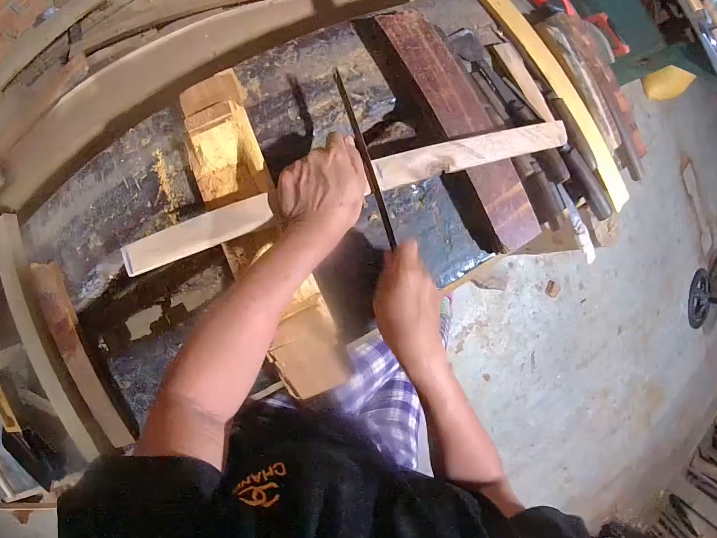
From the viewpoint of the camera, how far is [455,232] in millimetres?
443

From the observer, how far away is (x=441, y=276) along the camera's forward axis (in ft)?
1.455

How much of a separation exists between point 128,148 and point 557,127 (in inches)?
23.16

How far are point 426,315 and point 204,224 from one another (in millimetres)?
249

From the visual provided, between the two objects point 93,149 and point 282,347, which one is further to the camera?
point 93,149

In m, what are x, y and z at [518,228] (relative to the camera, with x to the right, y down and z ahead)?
(0.209, -0.052, 0.419)

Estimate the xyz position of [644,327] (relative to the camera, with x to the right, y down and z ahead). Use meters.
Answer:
(1.460, 0.314, 1.316)

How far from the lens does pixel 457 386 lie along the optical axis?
34.0 cm

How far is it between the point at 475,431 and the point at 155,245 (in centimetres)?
40.1

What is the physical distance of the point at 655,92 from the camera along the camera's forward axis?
128.6 centimetres

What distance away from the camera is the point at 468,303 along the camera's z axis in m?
1.159

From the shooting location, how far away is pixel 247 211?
13.76 inches

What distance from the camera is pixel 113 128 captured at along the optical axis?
25.30 inches

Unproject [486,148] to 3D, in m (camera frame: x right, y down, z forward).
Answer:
(0.155, -0.146, 0.386)

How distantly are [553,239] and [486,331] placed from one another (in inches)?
23.36

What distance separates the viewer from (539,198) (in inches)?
17.03

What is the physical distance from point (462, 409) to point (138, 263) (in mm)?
390

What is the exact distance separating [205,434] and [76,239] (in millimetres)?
356

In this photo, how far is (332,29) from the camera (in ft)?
1.299
